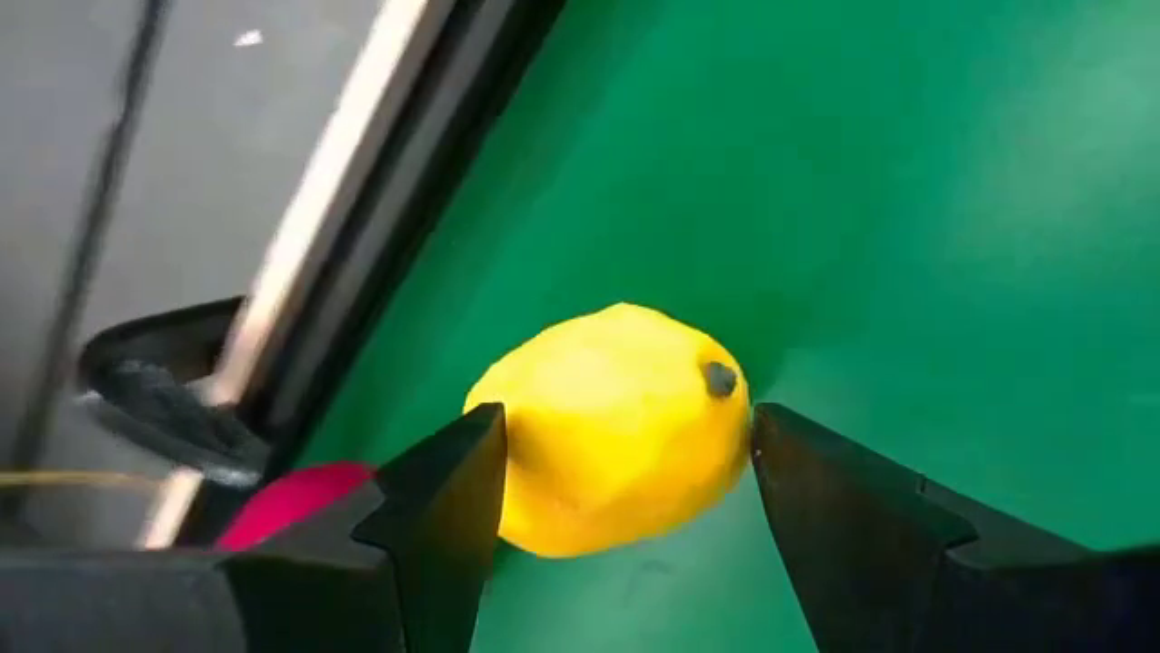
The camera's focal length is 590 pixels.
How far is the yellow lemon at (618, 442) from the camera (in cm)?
11.3
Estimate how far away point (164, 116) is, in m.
1.503
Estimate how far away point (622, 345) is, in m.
0.110
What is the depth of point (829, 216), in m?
0.121
